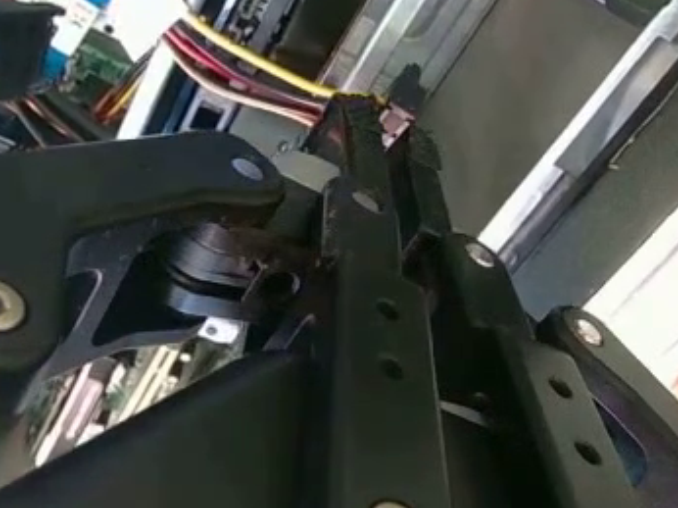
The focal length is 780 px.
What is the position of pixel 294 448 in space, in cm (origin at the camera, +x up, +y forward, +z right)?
(-1.9, 7.7, -0.4)

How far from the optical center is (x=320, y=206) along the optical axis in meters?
0.116

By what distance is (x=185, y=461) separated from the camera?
2.74 inches

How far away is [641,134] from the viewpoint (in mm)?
144

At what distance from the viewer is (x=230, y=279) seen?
0.110m

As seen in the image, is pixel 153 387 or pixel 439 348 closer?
pixel 439 348

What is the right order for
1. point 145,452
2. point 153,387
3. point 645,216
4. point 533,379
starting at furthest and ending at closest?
point 153,387 > point 645,216 > point 533,379 > point 145,452

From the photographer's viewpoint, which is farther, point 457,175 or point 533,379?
point 457,175

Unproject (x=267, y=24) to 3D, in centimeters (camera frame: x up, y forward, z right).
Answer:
(4.6, 15.4, -1.4)

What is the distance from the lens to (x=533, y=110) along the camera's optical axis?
214 mm

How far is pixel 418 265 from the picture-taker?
0.430 feet

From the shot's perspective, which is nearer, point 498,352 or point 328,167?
point 498,352

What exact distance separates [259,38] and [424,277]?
0.063m

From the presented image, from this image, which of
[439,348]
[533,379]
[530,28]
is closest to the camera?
[533,379]

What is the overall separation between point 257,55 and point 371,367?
9.3 cm

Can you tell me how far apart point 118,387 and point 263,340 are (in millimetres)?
318

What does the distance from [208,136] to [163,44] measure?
0.058 metres

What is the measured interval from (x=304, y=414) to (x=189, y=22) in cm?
10.0

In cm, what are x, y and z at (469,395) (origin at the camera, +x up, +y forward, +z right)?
(-1.9, 10.7, 1.7)

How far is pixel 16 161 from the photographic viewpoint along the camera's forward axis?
0.087 meters

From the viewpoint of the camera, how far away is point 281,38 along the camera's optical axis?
0.157 meters

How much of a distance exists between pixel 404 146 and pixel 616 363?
6.0 centimetres

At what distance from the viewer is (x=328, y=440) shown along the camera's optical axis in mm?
71
